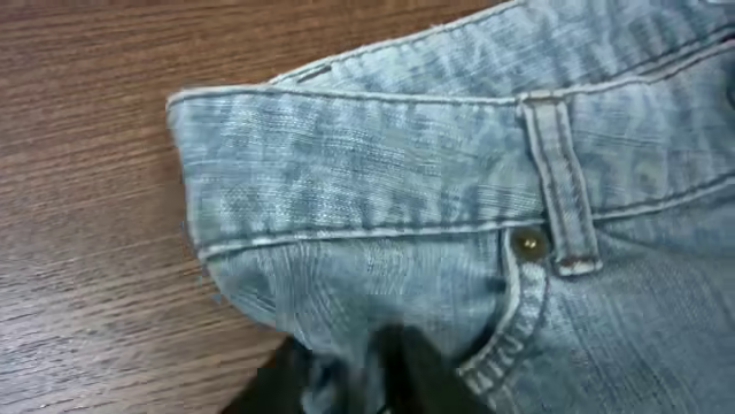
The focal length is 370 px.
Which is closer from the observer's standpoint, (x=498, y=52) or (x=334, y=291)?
(x=334, y=291)

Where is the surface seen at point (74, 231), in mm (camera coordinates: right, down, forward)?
(-84, 8, 107)

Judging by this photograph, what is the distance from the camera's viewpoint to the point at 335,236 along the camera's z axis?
9.4 centimetres

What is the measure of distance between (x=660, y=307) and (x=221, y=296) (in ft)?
0.389

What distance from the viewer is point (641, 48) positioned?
116 mm

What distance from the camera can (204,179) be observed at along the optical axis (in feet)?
0.308

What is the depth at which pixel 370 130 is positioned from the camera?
0.102m

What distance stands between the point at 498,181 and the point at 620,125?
4.1 cm

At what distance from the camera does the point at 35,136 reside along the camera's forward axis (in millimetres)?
113

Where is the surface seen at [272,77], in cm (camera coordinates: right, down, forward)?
(-3.0, -4.1, 12.1)

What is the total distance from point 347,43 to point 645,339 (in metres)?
0.123

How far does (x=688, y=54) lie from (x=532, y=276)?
3.51 inches

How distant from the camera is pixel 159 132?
0.377 feet

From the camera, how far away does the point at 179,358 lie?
101mm

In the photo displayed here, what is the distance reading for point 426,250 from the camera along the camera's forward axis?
3.81 inches
